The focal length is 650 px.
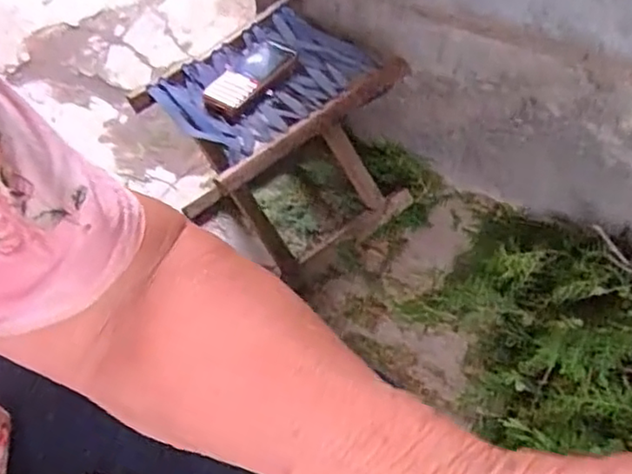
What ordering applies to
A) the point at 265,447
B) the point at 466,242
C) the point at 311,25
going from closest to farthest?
1. the point at 265,447
2. the point at 311,25
3. the point at 466,242

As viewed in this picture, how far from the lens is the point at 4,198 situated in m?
0.246

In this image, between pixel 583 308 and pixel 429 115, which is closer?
pixel 583 308

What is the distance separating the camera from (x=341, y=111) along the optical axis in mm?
726

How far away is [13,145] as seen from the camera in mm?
252

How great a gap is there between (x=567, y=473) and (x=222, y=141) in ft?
1.855

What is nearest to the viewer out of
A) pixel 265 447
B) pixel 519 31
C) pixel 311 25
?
pixel 265 447

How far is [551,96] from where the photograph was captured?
759 millimetres

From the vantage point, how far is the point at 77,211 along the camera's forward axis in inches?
10.67

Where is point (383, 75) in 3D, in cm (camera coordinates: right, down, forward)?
(7.6, -18.2, 73.4)

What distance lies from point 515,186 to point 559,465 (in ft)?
2.298

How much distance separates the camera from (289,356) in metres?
0.270

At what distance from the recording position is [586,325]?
719mm

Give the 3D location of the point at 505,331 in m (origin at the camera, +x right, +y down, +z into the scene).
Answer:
(0.232, 0.116, 0.805)

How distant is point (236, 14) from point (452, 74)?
1.829ft

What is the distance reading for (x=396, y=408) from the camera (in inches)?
9.97

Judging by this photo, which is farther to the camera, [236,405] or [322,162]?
[322,162]

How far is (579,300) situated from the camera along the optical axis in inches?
30.15

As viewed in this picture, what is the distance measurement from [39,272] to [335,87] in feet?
1.759

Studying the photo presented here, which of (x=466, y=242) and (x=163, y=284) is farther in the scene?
(x=466, y=242)

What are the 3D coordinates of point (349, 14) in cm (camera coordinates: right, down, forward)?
(4.3, -29.1, 85.3)

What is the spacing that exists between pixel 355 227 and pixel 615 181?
12.92 inches

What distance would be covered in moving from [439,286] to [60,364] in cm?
62.8
